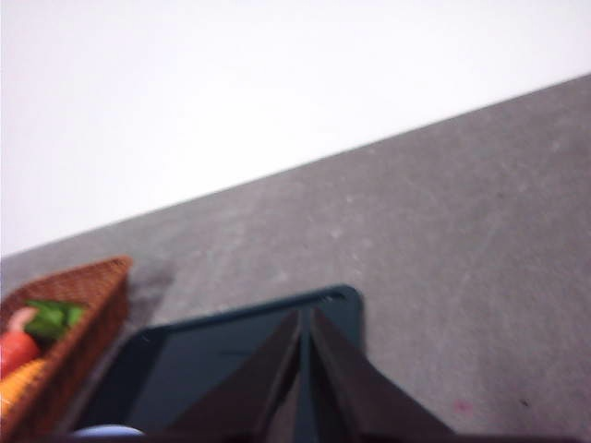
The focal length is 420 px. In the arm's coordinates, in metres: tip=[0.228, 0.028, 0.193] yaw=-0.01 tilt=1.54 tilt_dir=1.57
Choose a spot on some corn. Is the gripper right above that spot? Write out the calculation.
Corn: at (17, 377)
Spot straight below the gripper: below the picture
Gap right in the picture ≈ -0.334 m
Gap up in the picture ≈ 0.203 m
Picture right, in the arm's axes = (cos(yaw), sin(yaw)) = (cos(-0.01), sin(-0.01)) = (1.000, -0.010)
Picture up, in the arm's axes = (-sin(yaw), cos(yaw)) = (0.010, 1.000)
Move = gap right · picture right + gap up · picture up = -0.334 · (1.000, -0.010) + 0.203 · (0.010, 1.000) = (-0.332, 0.206) m
New position = tip + move = (0.228, 0.028) + (-0.332, 0.206) = (-0.104, 0.234) m
Distance to move = √((-0.332)² + 0.206²) = 0.391 m
Lined up (within 0.02 m)? 0.391 ≥ 0.02, so no
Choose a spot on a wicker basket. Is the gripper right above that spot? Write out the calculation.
Wicker basket: at (50, 403)
Spot straight below the gripper: below the picture
Gap right in the picture ≈ -0.295 m
Gap up in the picture ≈ 0.178 m
Picture right, in the arm's axes = (cos(yaw), sin(yaw)) = (cos(-0.01), sin(-0.01)) = (1.000, -0.010)
Picture up, in the arm's axes = (-sin(yaw), cos(yaw)) = (0.010, 1.000)
Move = gap right · picture right + gap up · picture up = -0.295 · (1.000, -0.010) + 0.178 · (0.010, 1.000) = (-0.293, 0.181) m
New position = tip + move = (0.228, 0.028) + (-0.293, 0.181) = (-0.065, 0.209) m
Distance to move = √((-0.293)² + 0.181²) = 0.344 m
Lined up (within 0.02 m)? 0.344 ≥ 0.02, so no
